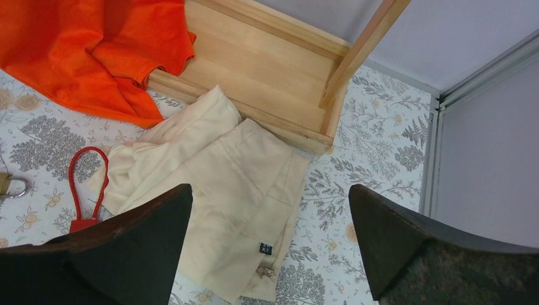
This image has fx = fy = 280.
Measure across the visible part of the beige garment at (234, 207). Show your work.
Actual size ~ 27.8 cm
Opposite edges: (144, 134), (286, 250)
Size in pixels = sqrt((286 - 144)**2 + (250 - 134)**2) = 183 px
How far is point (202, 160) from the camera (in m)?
0.375
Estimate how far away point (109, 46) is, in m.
0.424
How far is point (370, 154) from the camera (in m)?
0.530
